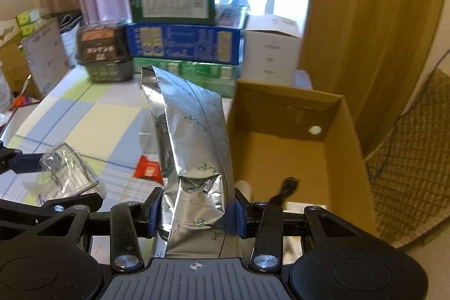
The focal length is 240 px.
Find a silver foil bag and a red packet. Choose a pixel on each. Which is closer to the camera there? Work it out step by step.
Silver foil bag: at (197, 225), depth ~ 9.7 cm
Red packet: at (149, 170), depth ~ 41.9 cm
Comparison: 9.7 < 41.9
Closer: silver foil bag
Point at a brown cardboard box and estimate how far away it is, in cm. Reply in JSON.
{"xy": [273, 146], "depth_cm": 46.5}
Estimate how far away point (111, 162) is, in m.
0.46
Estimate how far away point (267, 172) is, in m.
0.42
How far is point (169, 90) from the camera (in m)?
0.12
